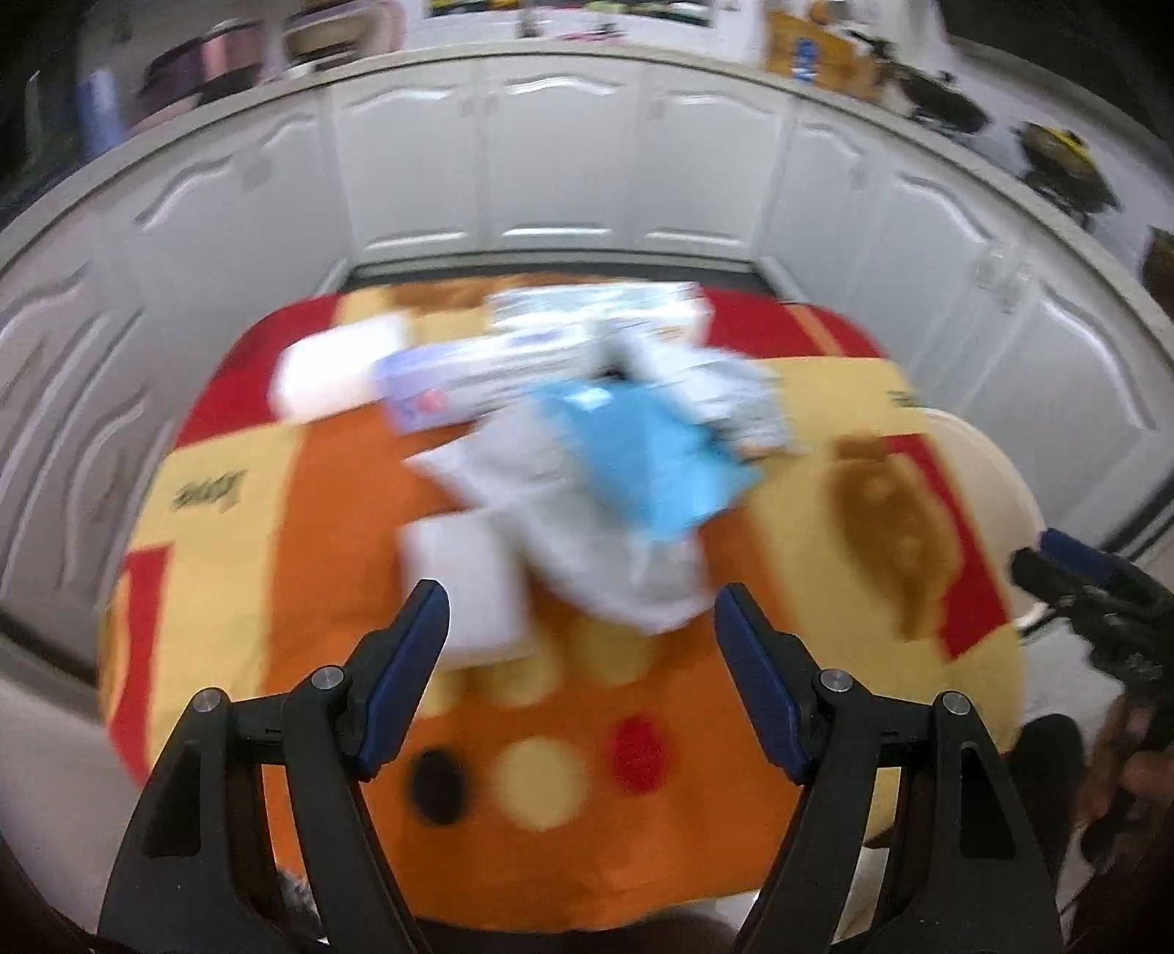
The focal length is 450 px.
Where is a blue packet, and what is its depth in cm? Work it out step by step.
Location: (646, 456)
Endpoints: (561, 384), (711, 517)
Size in the image = √((711 - 561)² + (517 - 384)²) = 200 px
True size ≈ 6.9 cm
Depth = focal length × true size / size in the image = 450 × 6.9 / 200 = 15.5 cm
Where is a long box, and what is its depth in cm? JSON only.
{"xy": [485, 375], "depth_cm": 22.4}
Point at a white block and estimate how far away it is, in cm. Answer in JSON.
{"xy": [470, 580], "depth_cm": 16.2}
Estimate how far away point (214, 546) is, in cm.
19.1
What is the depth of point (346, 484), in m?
0.22
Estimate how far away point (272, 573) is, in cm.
18.7
